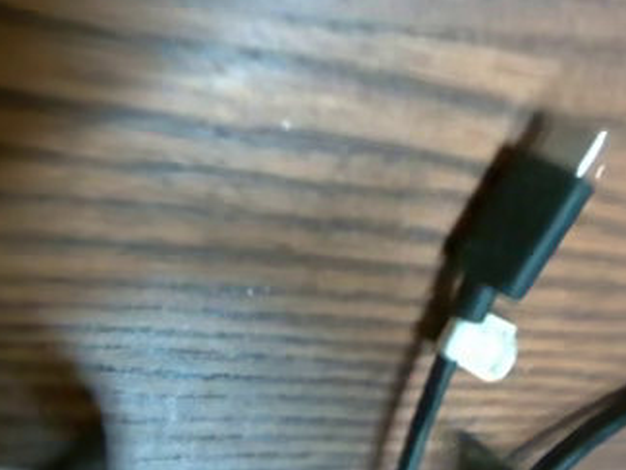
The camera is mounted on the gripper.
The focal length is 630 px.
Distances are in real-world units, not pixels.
straight-line distance the spot at x=453, y=399 to the spot at x=312, y=165: 56 millimetres
straight-line distance the spot at x=317, y=105 to the spot at x=447, y=271: 37 millimetres
straight-line distance the spot at x=89, y=240 to the spot at x=543, y=213: 65 millimetres
the spot at x=89, y=240 depth (from camera): 81 millimetres
measured depth of the spot at x=543, y=213: 95 millimetres
distance from camera to the spot at x=312, y=165: 87 millimetres
the spot at x=453, y=399 vs the spot at x=317, y=105 farther: the spot at x=453, y=399
the spot at x=184, y=273 camera depth: 88 millimetres
